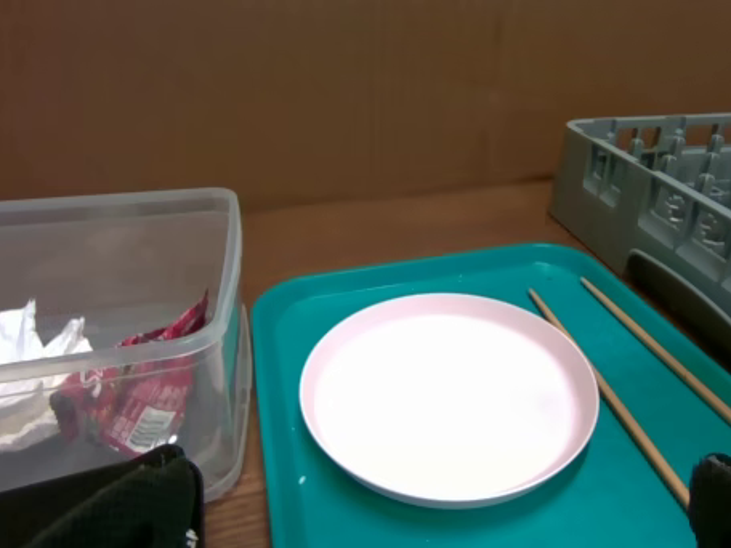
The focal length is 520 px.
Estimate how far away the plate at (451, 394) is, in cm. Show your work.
Real span ≈ 18.4 cm
Edge pixels: (300, 400), (598, 400)
Span in the image = 598 - 300 = 298 px
Depth = focal length * real span / span in the image = 520 * 18.4 / 298 = 32.1 cm
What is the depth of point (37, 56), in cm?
45.9
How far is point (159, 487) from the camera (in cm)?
8.4
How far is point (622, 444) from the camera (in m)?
0.32
